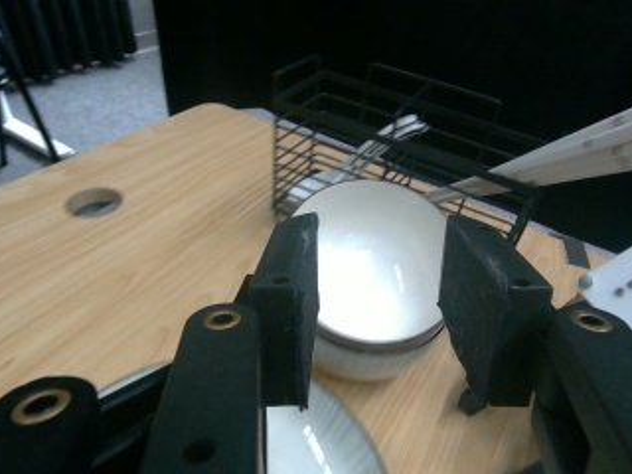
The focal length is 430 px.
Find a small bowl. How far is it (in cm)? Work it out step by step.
Position in the image: (380, 222)
Opposite edges: (367, 181), (390, 375)
Size in pixels = sqrt((390 - 367)^2 + (375 - 181)^2) = 195 px
Physical size ≈ 12.6 cm
Depth = focal length * physical size / size in pixels = 430 * 12.6 / 195 = 27.8 cm
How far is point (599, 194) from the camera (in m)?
1.16
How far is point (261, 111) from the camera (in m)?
1.66
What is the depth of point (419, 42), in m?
1.20
